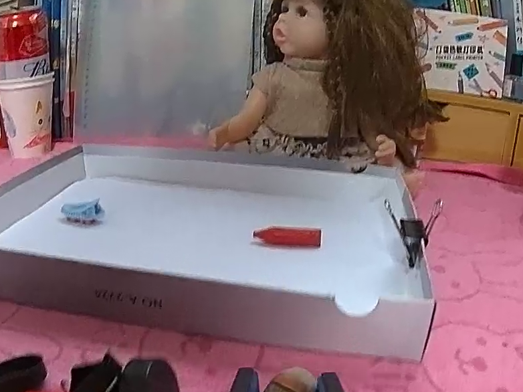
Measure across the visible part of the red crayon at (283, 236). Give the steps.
Physical span ≈ 4.6 cm
Opposite edges: (253, 235), (321, 238)
Span in pixels = sqrt((321 - 253)^2 + (238 - 235)^2) = 68 px
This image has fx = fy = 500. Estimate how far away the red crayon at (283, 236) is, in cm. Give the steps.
Depth = focal length * physical span / span in pixels = 500 * 4.6 / 68 = 33.8 cm
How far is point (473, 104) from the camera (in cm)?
53.9
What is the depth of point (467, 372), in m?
0.235
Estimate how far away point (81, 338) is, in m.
0.238
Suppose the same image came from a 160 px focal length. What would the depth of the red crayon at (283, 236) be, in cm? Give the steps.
Depth = focal length * physical span / span in pixels = 160 * 4.6 / 68 = 10.8 cm
